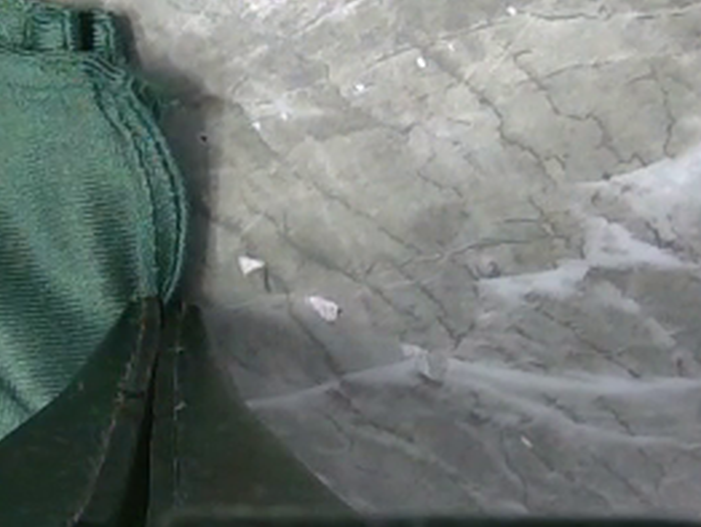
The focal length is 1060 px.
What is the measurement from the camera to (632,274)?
12.7 centimetres

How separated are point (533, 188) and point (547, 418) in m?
0.031

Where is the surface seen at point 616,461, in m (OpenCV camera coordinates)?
(0.033, 0.024, 0.138)

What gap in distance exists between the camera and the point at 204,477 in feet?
0.280

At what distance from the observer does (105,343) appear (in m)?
0.123

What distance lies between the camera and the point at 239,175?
139 millimetres

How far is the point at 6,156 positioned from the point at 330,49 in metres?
0.053

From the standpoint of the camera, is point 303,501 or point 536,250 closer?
point 303,501

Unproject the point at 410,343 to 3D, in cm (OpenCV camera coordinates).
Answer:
(0.7, 1.0, 14.1)

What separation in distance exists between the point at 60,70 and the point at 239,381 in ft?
0.167

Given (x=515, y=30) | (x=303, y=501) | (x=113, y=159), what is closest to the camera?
(x=303, y=501)

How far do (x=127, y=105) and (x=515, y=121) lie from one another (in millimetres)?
50

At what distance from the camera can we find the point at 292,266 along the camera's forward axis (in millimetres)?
142

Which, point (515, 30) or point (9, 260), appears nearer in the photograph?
point (515, 30)

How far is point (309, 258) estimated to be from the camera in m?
0.140

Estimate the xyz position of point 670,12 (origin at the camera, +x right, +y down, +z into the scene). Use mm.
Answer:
(33, -26, 114)

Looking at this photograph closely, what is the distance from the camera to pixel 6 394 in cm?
16.8

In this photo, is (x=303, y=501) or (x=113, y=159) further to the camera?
(x=113, y=159)

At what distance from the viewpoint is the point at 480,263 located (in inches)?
5.23

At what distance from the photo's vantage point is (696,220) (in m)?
0.123

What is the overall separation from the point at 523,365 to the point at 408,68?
0.132 feet

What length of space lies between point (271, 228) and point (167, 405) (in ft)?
0.139

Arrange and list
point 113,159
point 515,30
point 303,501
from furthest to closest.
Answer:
point 113,159 → point 515,30 → point 303,501
